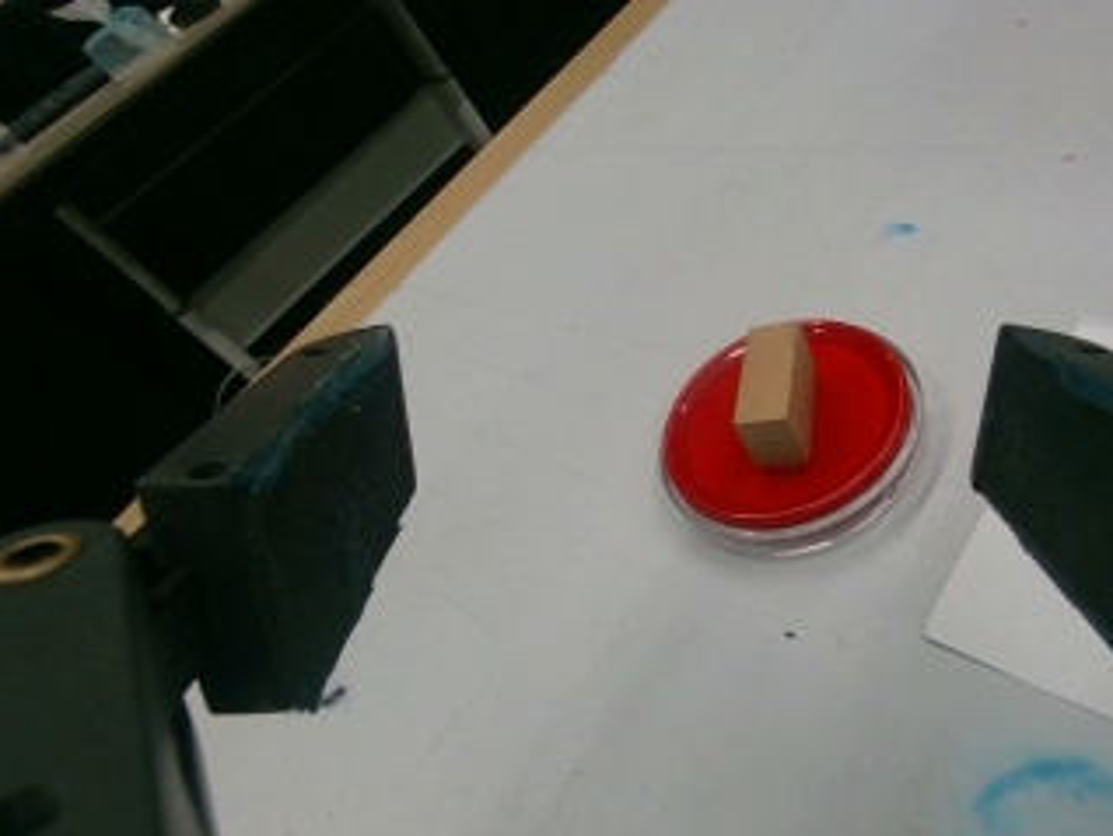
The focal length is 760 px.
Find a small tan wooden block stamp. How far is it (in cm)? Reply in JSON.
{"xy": [771, 400], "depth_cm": 20.0}
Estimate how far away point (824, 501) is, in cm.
20.1
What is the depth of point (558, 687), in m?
0.217
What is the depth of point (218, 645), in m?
0.071
